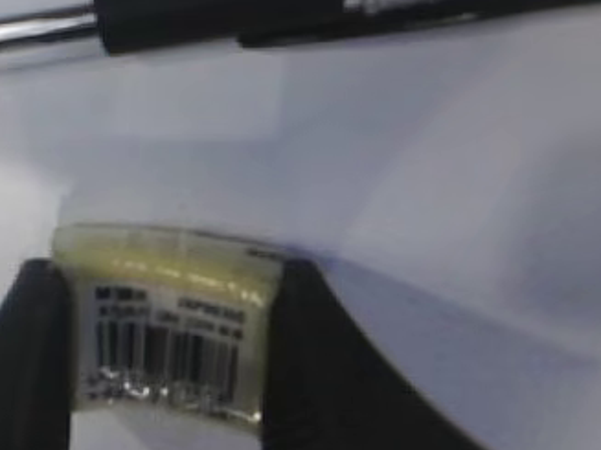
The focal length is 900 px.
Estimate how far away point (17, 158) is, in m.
0.120
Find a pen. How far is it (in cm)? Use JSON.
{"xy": [133, 8], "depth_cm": 10.5}
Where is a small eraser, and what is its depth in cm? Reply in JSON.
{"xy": [170, 342], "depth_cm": 11.1}
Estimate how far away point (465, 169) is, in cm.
11.4
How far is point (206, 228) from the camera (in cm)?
12.0
